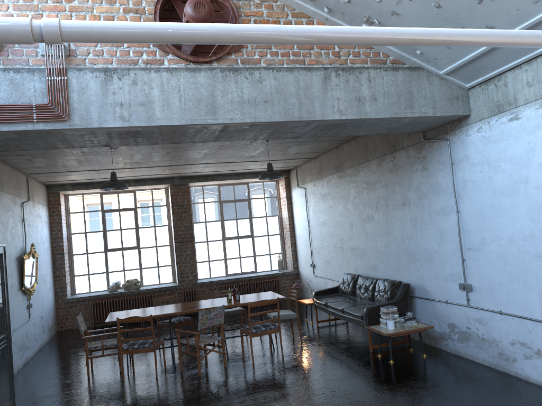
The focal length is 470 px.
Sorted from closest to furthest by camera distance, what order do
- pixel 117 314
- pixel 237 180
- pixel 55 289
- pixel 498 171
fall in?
pixel 498 171 → pixel 117 314 → pixel 55 289 → pixel 237 180

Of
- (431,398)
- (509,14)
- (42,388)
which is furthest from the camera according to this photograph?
(42,388)

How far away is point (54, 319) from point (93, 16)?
30.7 ft

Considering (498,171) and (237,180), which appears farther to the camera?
(237,180)

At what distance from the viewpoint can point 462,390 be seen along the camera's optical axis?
5.62 meters

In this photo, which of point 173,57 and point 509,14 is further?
point 173,57

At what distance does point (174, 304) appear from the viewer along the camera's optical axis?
8.91 metres

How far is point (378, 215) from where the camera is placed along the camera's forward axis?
9.09 meters

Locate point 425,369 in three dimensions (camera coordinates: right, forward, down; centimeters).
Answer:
(214, 652, 231)

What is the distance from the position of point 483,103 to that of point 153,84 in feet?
13.7

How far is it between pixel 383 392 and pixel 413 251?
2.85 metres

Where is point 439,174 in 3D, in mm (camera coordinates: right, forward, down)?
(2556, 7117, -429)

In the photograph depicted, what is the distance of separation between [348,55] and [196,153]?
15.6 ft

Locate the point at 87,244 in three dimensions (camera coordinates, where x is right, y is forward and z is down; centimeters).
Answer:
(-528, 1348, 119)

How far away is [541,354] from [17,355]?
28.0 feet

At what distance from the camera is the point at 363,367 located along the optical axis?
22.5ft

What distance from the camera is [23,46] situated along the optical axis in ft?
16.6

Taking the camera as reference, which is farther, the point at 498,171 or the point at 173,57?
the point at 498,171

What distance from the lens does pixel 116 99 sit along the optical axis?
5169mm

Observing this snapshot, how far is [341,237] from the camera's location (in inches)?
428

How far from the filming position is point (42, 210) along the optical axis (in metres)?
11.7

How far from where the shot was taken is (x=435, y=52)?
584cm

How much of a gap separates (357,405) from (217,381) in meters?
2.29
